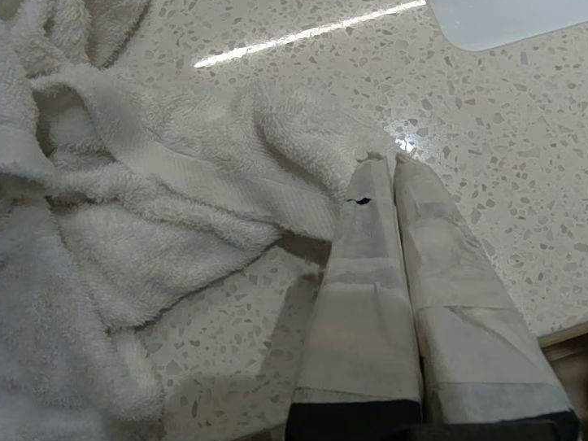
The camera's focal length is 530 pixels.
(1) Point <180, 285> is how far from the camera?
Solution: approx. 20.6 cm
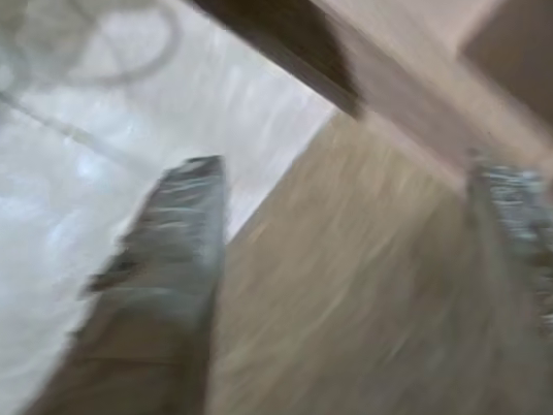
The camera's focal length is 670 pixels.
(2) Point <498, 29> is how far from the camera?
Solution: approx. 38.9 cm
